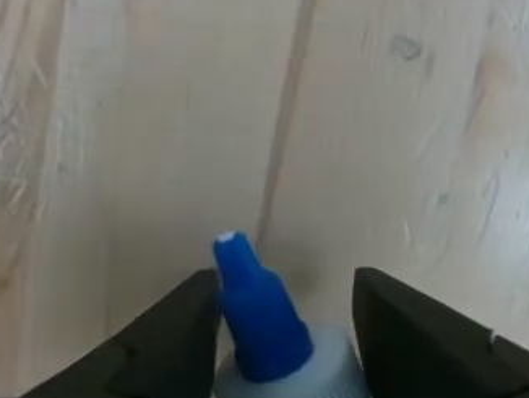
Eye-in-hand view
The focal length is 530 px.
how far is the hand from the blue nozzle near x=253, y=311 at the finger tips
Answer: About 2.1 centimetres.
